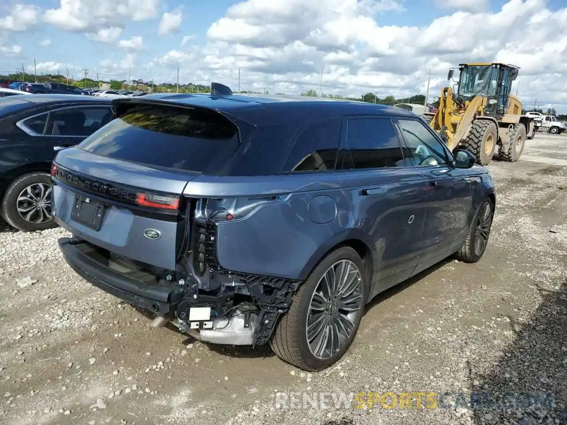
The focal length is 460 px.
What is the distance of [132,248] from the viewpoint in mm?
2697

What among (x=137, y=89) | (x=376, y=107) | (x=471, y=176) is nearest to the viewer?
(x=376, y=107)

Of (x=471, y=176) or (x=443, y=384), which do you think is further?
(x=471, y=176)

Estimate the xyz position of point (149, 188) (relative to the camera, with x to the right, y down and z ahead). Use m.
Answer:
(-0.75, -0.13, 2.56)

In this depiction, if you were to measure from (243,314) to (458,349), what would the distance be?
1848 millimetres

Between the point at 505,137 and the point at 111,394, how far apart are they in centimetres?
1658

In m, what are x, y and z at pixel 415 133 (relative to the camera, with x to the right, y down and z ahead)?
(1.22, -0.73, 4.26)

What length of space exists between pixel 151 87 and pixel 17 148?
4364 cm

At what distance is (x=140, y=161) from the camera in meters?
2.84

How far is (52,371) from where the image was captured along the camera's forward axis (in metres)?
3.04

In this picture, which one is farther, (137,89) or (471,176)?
(137,89)

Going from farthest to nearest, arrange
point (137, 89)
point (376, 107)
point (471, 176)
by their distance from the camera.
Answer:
point (137, 89), point (471, 176), point (376, 107)

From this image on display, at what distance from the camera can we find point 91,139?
3438 mm

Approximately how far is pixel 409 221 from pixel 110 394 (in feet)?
8.32

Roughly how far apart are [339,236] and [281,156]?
0.64 metres

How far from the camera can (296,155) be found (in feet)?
9.66

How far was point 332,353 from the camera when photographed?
127 inches

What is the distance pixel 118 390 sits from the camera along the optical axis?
288 centimetres

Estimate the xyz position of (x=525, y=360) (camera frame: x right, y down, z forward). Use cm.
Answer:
(181, 111, 346)

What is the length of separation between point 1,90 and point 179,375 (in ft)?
47.7

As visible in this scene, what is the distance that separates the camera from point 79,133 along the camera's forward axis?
6215 mm

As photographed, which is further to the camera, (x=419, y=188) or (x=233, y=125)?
(x=419, y=188)

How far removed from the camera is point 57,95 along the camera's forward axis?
6.59 metres
